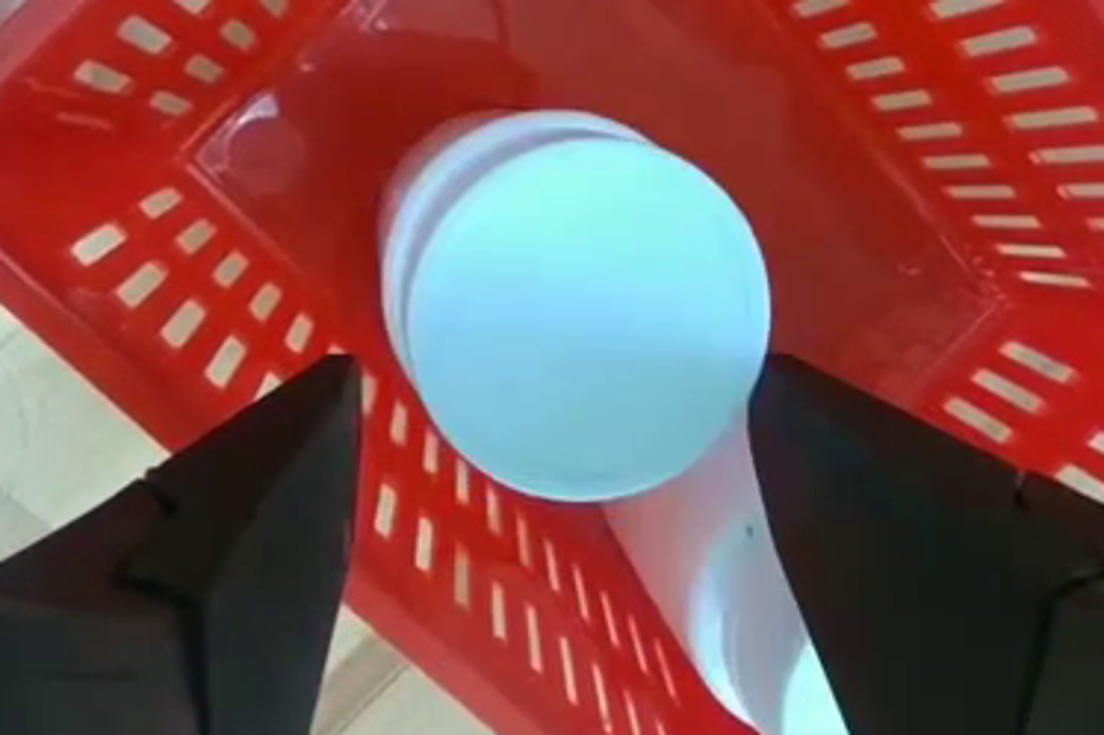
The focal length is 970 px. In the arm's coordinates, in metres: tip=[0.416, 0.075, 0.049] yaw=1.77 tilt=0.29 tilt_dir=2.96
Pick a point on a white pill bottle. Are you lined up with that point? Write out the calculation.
White pill bottle: pixel (577, 308)
Spot straight below the gripper: (580, 410)
Offset right in the image: about -0.004 m
Offset up in the image: about 0.013 m
Image right, in the arm's axes = (cos(yaw), sin(yaw)) = (cos(1.77), sin(1.77)) = (-0.198, 0.980)
Image up, in the arm's axes = (-sin(yaw), cos(yaw)) = (-0.980, -0.198)
Move = offset right * image right + offset up * image up = -0.004 * (-0.198, 0.980) + 0.013 * (-0.980, -0.198) = (-0.012, -0.006) m
Goal = tip + move = (0.416, 0.075) + (-0.012, -0.006) = (0.404, 0.069) m
Length of the move = sqrt((-0.012)^2 + (-0.006)^2) = 0.013 m
Lined up (within 0.02 m)? 0.013 < 0.02, so yes
